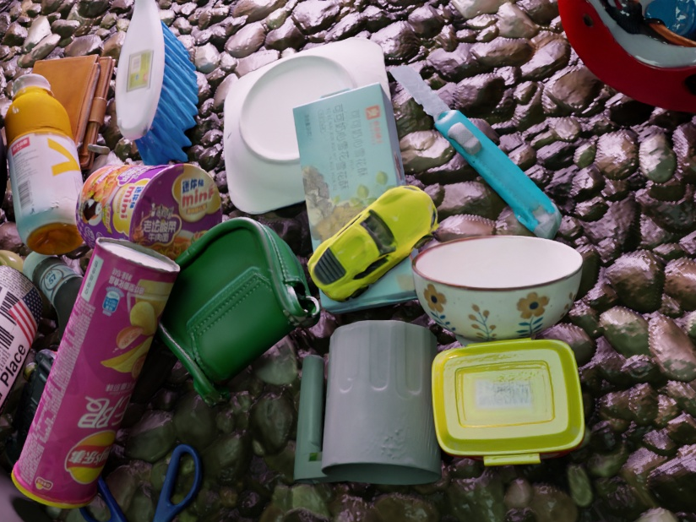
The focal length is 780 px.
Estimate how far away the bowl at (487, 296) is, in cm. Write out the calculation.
Edge pixels: (416, 291), (582, 273)
Actual size across the view ≈ 11.9 cm
Size in the image = √((582 - 416)² + (291 - 273)²) = 167 px
Distance from the camera = focal length · actual size / size in the image = 780 · 11.9 / 167 = 55.6 cm
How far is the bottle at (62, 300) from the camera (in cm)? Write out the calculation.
Edge pixels: (23, 262), (160, 386)
Actual size across the view ≈ 17.1 cm
Size in the image = √((160 - 23)² + (386 - 262)²) = 185 px
Distance from the camera = focal length · actual size / size in the image = 780 · 17.1 / 185 = 72.1 cm
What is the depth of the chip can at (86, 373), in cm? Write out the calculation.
Edge pixels: (140, 245), (43, 504)
Actual size across the view ≈ 22.2 cm
Size in the image = √((140 - 43)² + (504 - 245)²) = 277 px
Distance from the camera = focal length · actual size / size in the image = 780 · 22.2 / 277 = 62.5 cm
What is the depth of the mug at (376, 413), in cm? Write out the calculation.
Edge pixels: (367, 320), (367, 483)
Actual size across the view ≈ 12.0 cm
Size in the image = 483 - 320 = 163 px
Distance from the camera = focal length · actual size / size in the image = 780 · 12.0 / 163 = 57.4 cm
